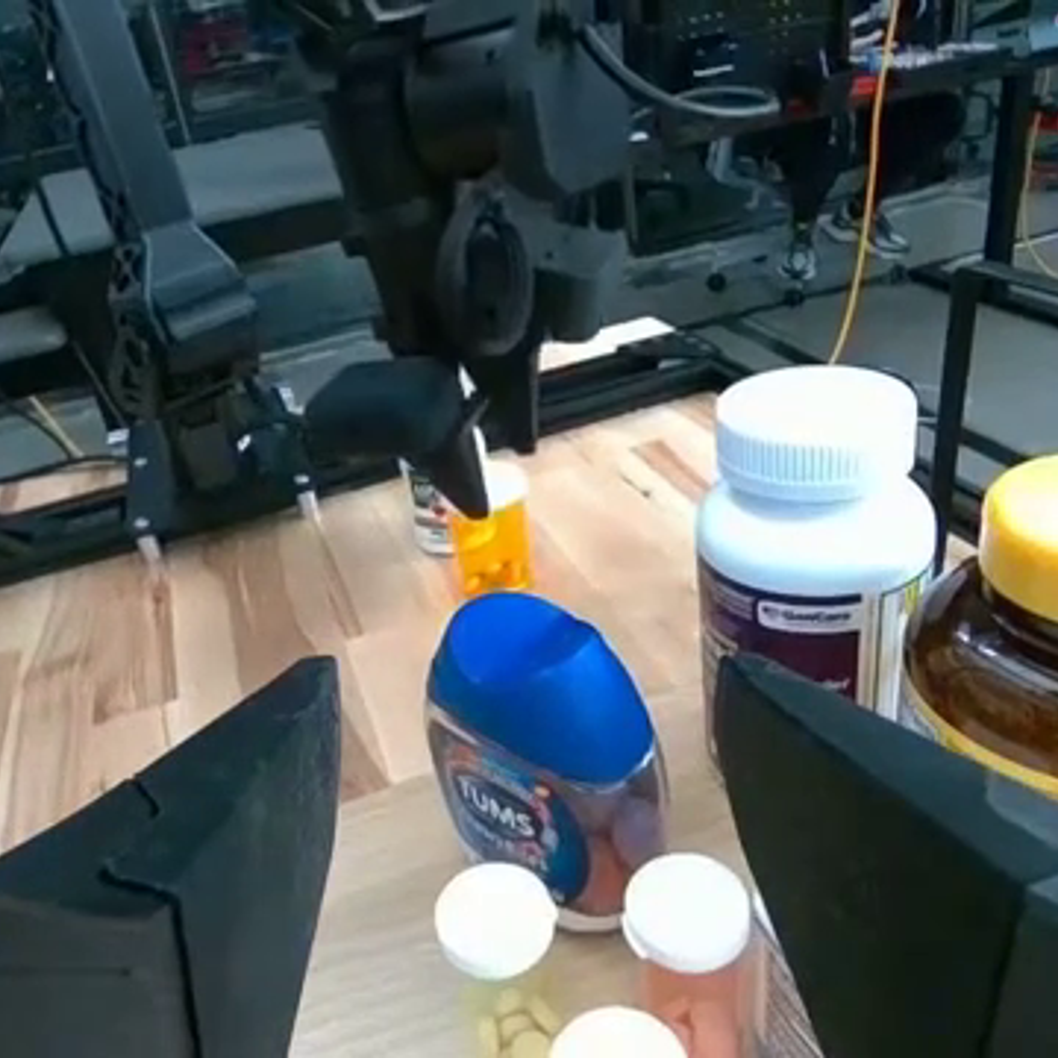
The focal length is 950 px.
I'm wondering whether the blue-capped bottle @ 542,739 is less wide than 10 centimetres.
yes
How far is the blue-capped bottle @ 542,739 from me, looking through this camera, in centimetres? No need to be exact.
Roughly 23 centimetres.
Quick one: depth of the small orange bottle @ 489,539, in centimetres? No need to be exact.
About 48 centimetres.
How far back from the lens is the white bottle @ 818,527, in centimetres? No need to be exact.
That's 24 centimetres.
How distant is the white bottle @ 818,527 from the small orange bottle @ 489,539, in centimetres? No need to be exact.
25 centimetres or so.
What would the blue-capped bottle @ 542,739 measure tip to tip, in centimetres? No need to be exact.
Maybe 9 centimetres.
